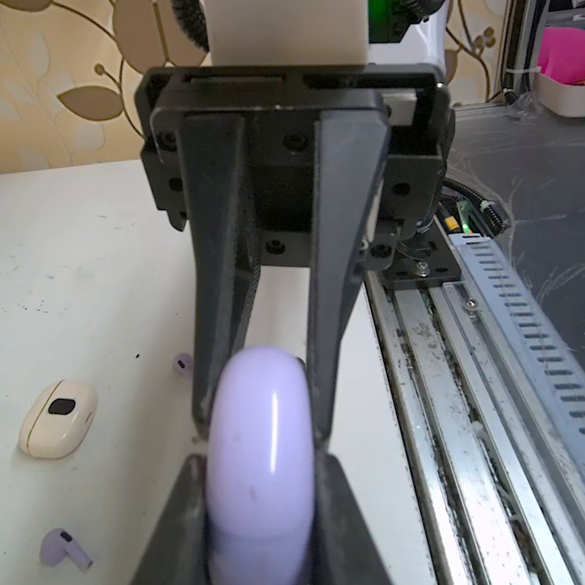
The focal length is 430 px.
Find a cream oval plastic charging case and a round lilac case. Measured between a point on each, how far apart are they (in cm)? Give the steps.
Cream oval plastic charging case: at (60, 416), depth ≈ 29.5 cm
Round lilac case: at (261, 442), depth ≈ 7.9 cm
Gap across the image ≈ 16.0 cm
Depth gap = 29.5 − 7.9 = 21.6 cm
Distance = √(gap across the image² + depth gap²) = √(16.0² + 21.6²) = 26.9 cm
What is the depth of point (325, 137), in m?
0.13
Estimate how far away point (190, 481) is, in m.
0.08
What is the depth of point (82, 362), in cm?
36.2
